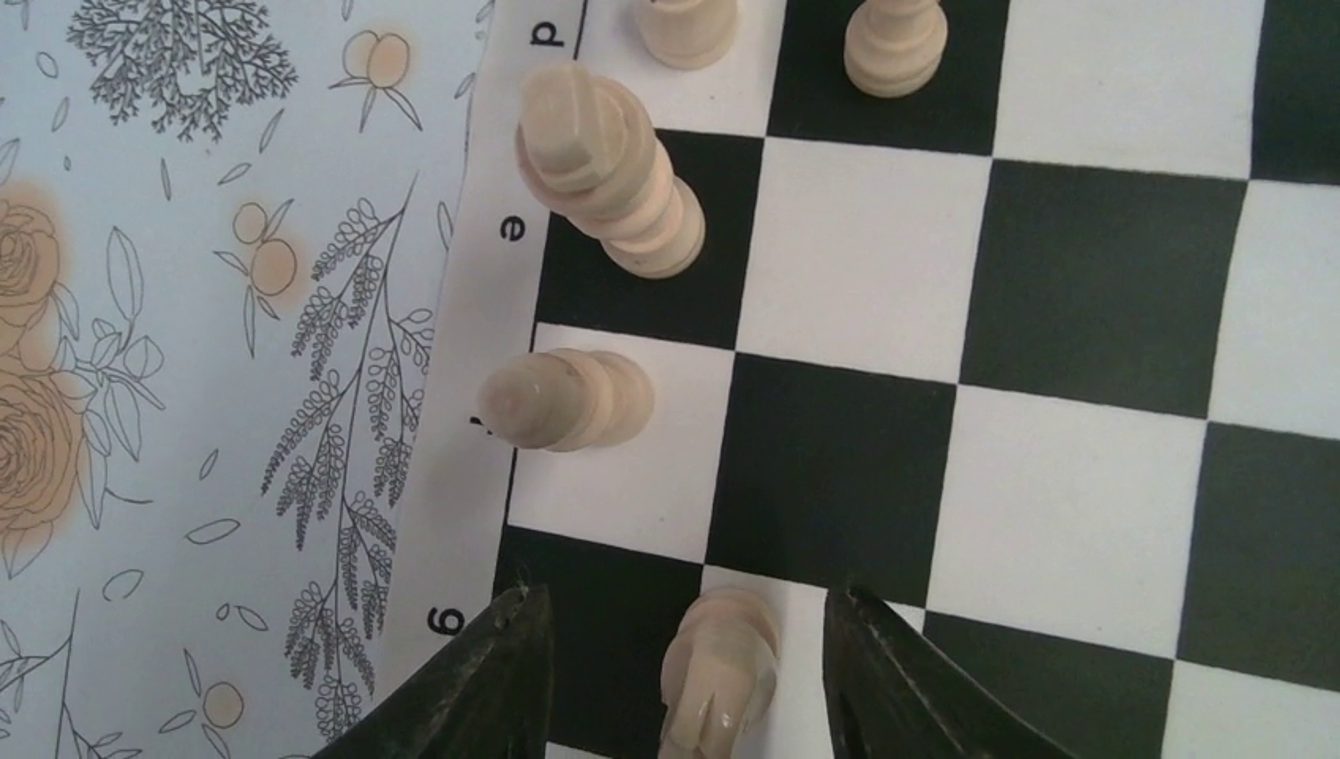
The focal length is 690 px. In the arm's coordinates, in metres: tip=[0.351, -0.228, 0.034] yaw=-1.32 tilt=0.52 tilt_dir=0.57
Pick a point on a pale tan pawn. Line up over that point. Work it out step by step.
Pale tan pawn: pixel (885, 46)
Going straight down, the gripper lands at: (687, 623)
Offset right in the image ≈ 0.030 m
Offset up in the image ≈ 0.086 m
Image right, in the arm's axes = (cos(yaw), sin(yaw)) = (cos(-1.32), sin(-1.32)) = (0.248, -0.969)
Image up, in the arm's axes = (-sin(yaw), cos(yaw)) = (0.969, 0.248)
Move = offset right × image right + offset up × image up = 0.030 × (0.248, -0.969) + 0.086 × (0.969, 0.248) = (0.091, -0.008) m
New position = tip + move = (0.351, -0.228) + (0.091, -0.008) = (0.442, -0.236) m
Length of the move = √(0.091² + (-0.008)²) = 0.091 m
Lined up before the move (within 0.02 m)? 0.091 ≥ 0.02, so no
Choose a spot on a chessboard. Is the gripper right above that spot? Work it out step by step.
Chessboard: pixel (983, 348)
Going straight down, the gripper lands at: (687, 623)
Offset right in the image ≈ 0.045 m
Offset up in the image ≈ 0.039 m
Image right, in the arm's axes = (cos(yaw), sin(yaw)) = (cos(-1.32), sin(-1.32)) = (0.248, -0.969)
Image up, in the arm's axes = (-sin(yaw), cos(yaw)) = (0.969, 0.248)
Move = offset right × image right + offset up × image up = 0.045 × (0.248, -0.969) + 0.039 × (0.969, 0.248) = (0.049, -0.034) m
New position = tip + move = (0.351, -0.228) + (0.049, -0.034) = (0.400, -0.262) m
Length of the move = √(0.049² + (-0.034)²) = 0.060 m
Lined up (within 0.02 m)? 0.060 ≥ 0.02, so no
